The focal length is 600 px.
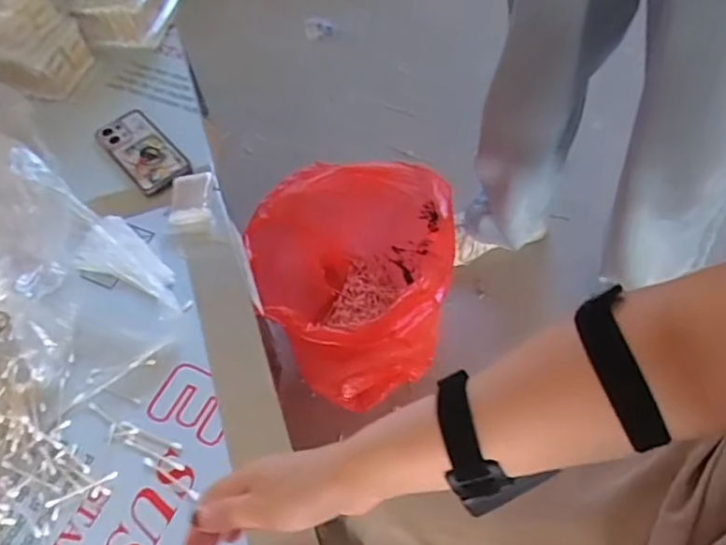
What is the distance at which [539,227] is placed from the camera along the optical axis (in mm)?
1156

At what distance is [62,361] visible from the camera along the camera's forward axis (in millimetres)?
667

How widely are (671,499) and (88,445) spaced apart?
538 mm

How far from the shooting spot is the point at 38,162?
0.703m

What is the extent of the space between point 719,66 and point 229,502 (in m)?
0.639

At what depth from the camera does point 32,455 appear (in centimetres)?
61.4

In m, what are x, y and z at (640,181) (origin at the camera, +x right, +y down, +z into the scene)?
(0.358, -0.118, 0.784)

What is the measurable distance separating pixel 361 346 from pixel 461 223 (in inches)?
18.42

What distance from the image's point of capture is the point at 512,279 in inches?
47.33

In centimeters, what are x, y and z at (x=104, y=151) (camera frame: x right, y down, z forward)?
(-37.2, -17.4, 86.2)

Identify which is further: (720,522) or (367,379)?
(367,379)

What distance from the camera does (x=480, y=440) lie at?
0.364m

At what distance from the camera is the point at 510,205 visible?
3.473 ft

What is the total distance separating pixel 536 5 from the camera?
0.718 m

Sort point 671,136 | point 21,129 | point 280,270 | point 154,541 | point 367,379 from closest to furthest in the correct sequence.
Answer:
point 154,541
point 671,136
point 21,129
point 367,379
point 280,270

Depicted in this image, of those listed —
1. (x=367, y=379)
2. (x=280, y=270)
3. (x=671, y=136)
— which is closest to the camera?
(x=671, y=136)

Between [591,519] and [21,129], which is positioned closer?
[591,519]

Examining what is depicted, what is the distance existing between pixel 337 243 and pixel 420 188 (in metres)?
0.234

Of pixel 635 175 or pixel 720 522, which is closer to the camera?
pixel 720 522

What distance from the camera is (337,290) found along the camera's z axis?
4.045 ft

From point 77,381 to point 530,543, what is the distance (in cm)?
49.0

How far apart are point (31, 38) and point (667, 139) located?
880 millimetres

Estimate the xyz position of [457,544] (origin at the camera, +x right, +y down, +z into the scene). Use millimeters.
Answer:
(78, 223, 497)
